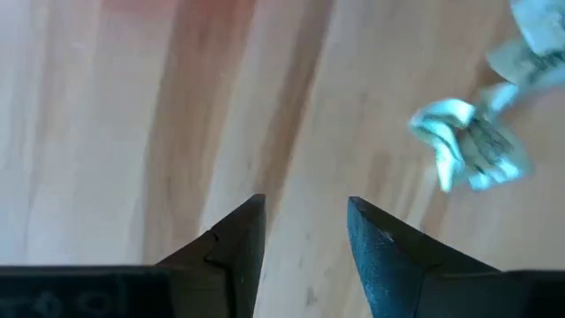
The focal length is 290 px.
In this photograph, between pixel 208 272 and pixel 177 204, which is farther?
pixel 177 204

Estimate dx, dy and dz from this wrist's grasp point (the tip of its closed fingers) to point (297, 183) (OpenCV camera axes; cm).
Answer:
(-0.2, -0.6, 6.8)

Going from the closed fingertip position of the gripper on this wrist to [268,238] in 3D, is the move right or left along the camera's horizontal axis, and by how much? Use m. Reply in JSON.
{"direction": "left", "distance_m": 0.020}

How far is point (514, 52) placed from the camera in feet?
0.518

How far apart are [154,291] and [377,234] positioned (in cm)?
6.6

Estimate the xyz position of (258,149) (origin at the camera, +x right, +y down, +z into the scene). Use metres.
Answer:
(-0.016, -0.008, 0.176)

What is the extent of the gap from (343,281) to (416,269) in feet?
0.432

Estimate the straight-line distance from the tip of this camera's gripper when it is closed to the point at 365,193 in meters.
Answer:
0.079

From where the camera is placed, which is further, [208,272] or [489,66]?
[489,66]

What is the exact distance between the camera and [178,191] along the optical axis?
0.181 m

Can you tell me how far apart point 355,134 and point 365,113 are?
0.55 inches

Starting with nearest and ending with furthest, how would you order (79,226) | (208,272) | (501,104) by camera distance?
(208,272)
(501,104)
(79,226)

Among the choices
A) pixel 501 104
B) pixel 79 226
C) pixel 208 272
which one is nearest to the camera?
pixel 208 272

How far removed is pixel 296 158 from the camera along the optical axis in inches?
6.91

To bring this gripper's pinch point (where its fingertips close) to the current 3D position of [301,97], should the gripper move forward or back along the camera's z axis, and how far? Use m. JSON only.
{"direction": "forward", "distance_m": 0.061}

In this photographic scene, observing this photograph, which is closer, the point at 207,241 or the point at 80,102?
the point at 207,241

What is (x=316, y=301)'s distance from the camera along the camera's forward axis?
188 millimetres

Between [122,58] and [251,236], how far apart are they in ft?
0.491

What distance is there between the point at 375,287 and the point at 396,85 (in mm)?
122

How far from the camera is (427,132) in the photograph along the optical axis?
0.167 metres

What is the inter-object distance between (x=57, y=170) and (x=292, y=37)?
0.170m

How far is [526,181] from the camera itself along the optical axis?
0.566 feet

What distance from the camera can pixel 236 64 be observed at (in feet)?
0.554

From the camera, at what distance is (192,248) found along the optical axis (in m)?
0.066

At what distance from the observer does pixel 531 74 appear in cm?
15.7

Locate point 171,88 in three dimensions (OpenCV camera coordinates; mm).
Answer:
(-68, -44, 172)

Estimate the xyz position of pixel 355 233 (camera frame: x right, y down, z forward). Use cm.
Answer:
(2.7, 2.7, 10.7)
